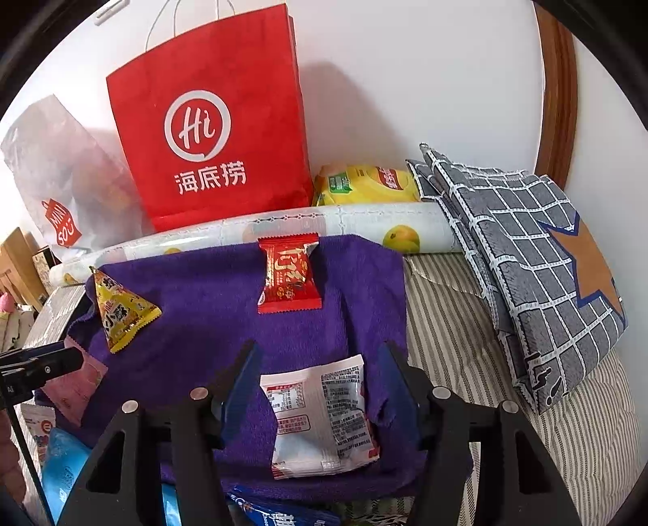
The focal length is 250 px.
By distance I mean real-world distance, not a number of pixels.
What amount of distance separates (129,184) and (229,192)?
0.623 ft

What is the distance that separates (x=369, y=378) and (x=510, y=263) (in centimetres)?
14.4

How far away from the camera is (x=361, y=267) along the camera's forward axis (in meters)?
0.208

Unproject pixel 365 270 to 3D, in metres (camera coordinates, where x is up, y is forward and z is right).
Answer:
(0.009, 0.204, 0.037)

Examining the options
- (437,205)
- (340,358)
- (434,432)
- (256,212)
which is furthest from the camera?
(256,212)

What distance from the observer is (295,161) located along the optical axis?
0.237 metres

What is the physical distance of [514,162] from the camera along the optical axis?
32.7 centimetres

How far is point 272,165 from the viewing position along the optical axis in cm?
23.8

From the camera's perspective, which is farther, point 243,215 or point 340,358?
point 243,215

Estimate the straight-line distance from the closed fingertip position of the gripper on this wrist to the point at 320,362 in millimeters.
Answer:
46

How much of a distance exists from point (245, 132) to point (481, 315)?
11.48 inches

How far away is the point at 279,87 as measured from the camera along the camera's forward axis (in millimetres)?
178

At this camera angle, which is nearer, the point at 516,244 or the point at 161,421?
the point at 161,421

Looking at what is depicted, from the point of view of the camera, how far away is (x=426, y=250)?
0.819 feet

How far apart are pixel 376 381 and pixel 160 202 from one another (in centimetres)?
31.9

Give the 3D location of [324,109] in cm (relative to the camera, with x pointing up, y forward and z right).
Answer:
(25.1, 30.0, 0.6)

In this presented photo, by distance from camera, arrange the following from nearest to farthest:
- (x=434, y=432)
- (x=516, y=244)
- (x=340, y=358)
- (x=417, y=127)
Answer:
(x=434, y=432), (x=340, y=358), (x=516, y=244), (x=417, y=127)

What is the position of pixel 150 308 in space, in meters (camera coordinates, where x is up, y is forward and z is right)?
(-0.028, 0.213, -0.175)

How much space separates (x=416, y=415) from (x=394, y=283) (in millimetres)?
147

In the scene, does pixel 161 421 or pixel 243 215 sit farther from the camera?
pixel 243 215

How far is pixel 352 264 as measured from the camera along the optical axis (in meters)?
0.217

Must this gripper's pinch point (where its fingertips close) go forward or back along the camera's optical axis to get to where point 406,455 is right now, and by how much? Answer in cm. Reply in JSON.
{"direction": "back", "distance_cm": 3.5}

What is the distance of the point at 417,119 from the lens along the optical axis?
0.304m

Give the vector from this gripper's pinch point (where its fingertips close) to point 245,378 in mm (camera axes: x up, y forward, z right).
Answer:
(-2, -39, -31)

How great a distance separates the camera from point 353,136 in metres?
0.329

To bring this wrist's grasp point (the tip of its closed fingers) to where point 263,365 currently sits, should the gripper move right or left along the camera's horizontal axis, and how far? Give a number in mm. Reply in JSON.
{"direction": "left", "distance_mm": 44}

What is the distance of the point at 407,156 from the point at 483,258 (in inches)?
9.35
